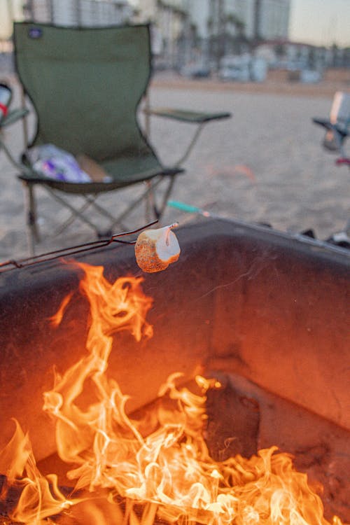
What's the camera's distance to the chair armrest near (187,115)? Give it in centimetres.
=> The depth is 233.5 centimetres.
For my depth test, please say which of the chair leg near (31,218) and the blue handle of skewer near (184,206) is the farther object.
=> Farther: the chair leg
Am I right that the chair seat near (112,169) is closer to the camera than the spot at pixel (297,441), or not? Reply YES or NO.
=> NO
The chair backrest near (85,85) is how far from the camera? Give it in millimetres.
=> Its depth is about 2561 millimetres.
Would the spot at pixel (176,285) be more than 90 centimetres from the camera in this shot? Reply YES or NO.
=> YES
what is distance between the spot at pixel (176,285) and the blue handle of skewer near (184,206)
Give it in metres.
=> Just about 0.386 metres.
